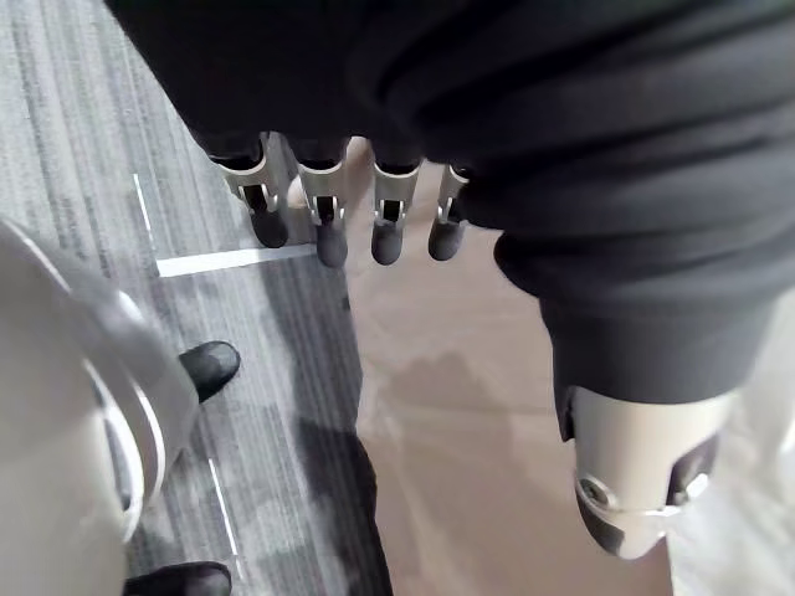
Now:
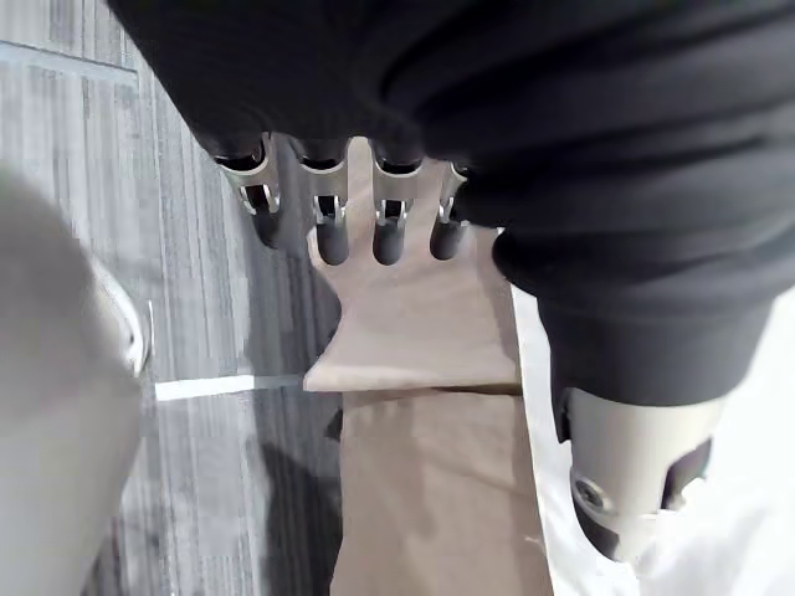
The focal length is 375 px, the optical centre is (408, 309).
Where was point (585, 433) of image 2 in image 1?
on the gripper
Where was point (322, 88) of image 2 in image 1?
on the gripper
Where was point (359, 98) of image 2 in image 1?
on the gripper
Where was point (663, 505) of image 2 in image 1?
on the gripper
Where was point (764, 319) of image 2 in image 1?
on the gripper
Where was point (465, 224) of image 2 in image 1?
on the gripper
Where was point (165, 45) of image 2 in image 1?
on the gripper
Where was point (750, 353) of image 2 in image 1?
on the gripper
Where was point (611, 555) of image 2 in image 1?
on the gripper
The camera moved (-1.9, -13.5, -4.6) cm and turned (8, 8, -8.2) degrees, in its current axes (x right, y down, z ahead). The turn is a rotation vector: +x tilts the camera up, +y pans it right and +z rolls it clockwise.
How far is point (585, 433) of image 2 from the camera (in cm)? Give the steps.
In image 1: it moves with the camera, so can't triangulate
Depth by eye: about 8.0 cm
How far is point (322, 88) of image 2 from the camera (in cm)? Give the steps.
In image 1: it moves with the camera, so can't triangulate
Depth by eye: about 7.2 cm
